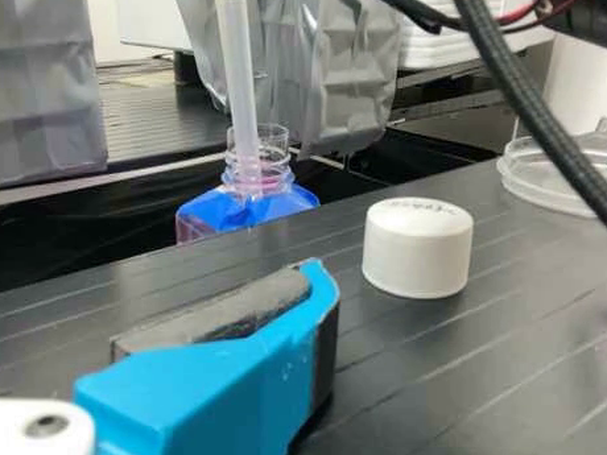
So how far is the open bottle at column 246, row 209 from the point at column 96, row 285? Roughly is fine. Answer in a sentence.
The point at column 96, row 285 lies at a distance from the open bottle at column 246, row 209 of about 10 centimeters.
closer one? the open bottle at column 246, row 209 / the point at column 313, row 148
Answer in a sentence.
Of the open bottle at column 246, row 209 and the point at column 313, row 148, the one in front from the camera's view is the open bottle at column 246, row 209.
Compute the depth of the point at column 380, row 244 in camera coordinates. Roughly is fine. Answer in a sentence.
The photo places the point at column 380, row 244 at a depth of 22 centimeters.
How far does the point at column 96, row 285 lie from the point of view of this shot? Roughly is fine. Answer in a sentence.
The point at column 96, row 285 appears at a camera distance of 22 centimeters.
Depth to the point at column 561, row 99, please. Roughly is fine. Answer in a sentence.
Relative to the camera, the point at column 561, row 99 sits at a depth of 72 centimeters.
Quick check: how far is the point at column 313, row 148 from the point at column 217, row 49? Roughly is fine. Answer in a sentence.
The straight-line distance between the point at column 313, row 148 and the point at column 217, row 49 is 16 centimeters.
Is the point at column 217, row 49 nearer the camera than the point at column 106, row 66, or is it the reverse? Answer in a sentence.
Between the point at column 106, row 66 and the point at column 217, row 49, the nearer to the camera turns out to be the point at column 217, row 49.
